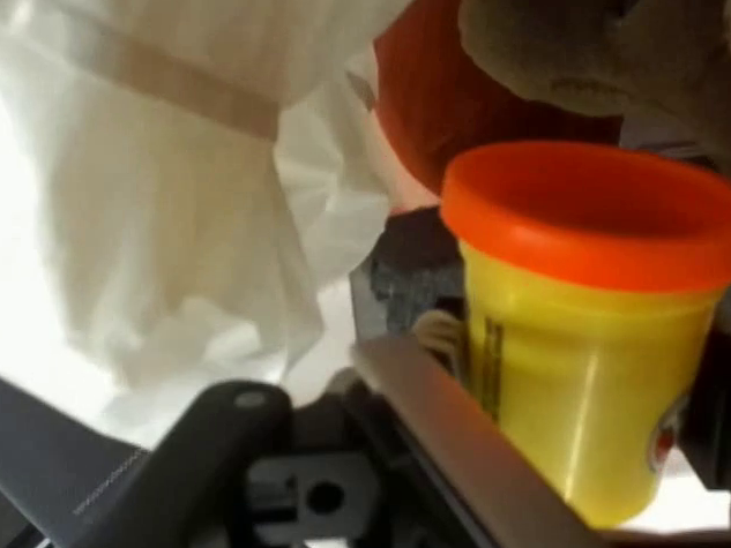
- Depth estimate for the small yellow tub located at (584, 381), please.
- roughly 12.4 centimeters
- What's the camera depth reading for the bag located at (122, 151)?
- roughly 11.1 centimeters
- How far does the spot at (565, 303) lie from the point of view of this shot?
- roughly 11.8 centimeters
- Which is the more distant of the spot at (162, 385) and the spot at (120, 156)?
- the spot at (162, 385)
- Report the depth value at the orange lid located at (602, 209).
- roughly 12.7 centimeters
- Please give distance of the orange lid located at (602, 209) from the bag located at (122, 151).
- roughly 7.0 centimeters
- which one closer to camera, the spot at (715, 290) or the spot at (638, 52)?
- the spot at (715, 290)
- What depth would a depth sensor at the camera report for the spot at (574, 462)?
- roughly 13.1 centimeters
